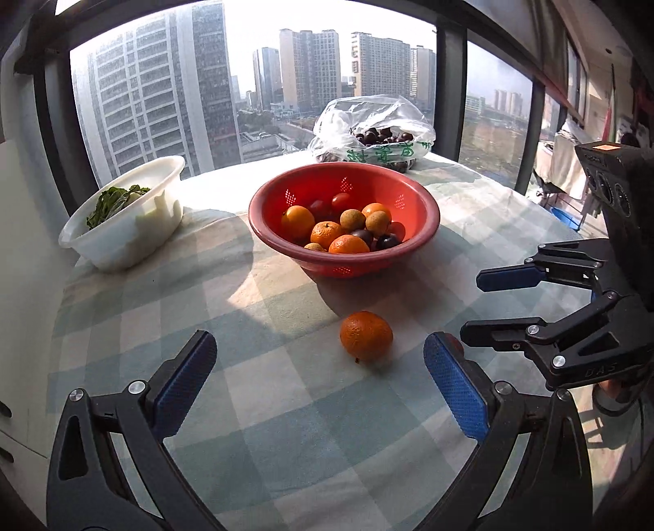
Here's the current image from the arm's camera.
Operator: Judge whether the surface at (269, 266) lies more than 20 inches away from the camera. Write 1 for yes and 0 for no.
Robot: 0
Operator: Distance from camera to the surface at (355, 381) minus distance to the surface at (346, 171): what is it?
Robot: -6.1 inches.
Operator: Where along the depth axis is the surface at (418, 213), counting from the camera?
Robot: 10.1 inches.
